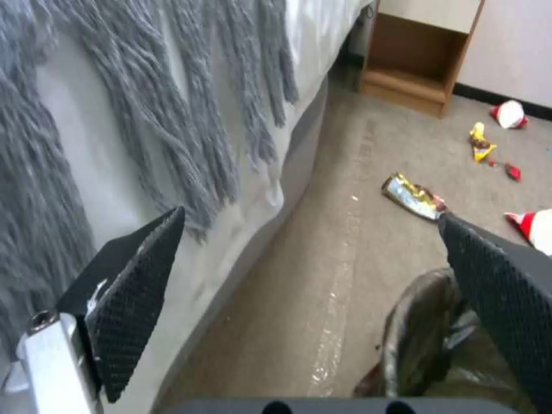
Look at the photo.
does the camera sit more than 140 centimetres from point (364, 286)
no
